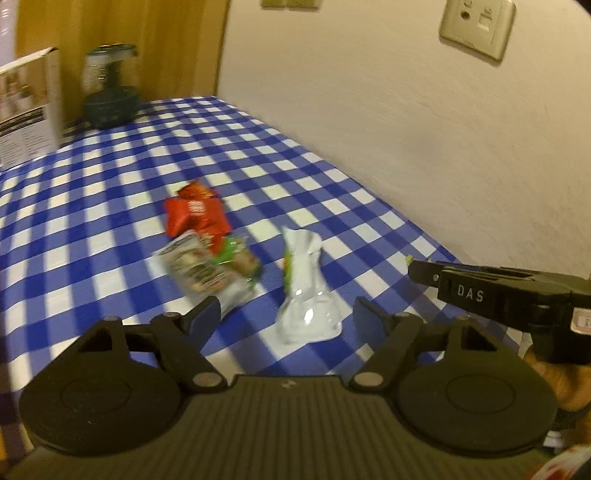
nearer the camera, point (256, 417) or point (523, 233) - Point (256, 417)
camera-to-point (451, 300) distance - 5.6 inches
estimated depth of point (80, 250) - 8.6 inches
foreground pick, point (137, 173) vs point (334, 324) - Point (334, 324)
point (248, 47) observed depth - 19.7 inches
point (256, 417) to point (248, 47) dist - 25.2 inches
